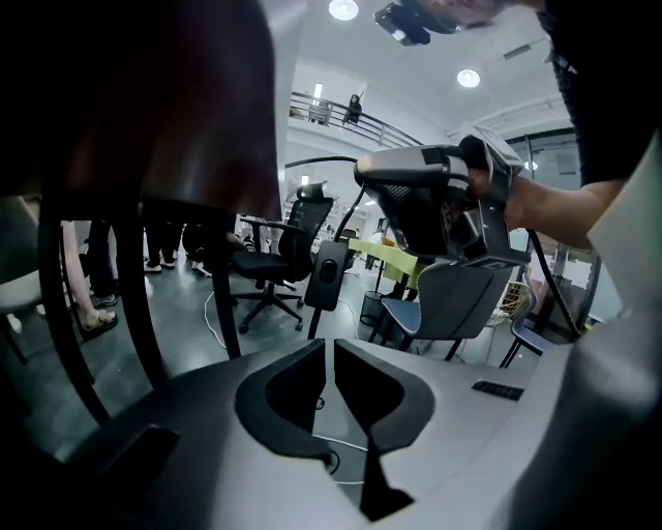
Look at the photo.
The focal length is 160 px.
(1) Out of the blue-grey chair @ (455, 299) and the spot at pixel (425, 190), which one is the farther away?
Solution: the blue-grey chair @ (455, 299)
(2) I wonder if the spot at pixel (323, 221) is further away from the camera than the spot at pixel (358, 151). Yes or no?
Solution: no
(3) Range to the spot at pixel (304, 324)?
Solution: around 1188 mm
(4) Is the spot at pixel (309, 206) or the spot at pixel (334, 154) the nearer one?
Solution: the spot at pixel (309, 206)
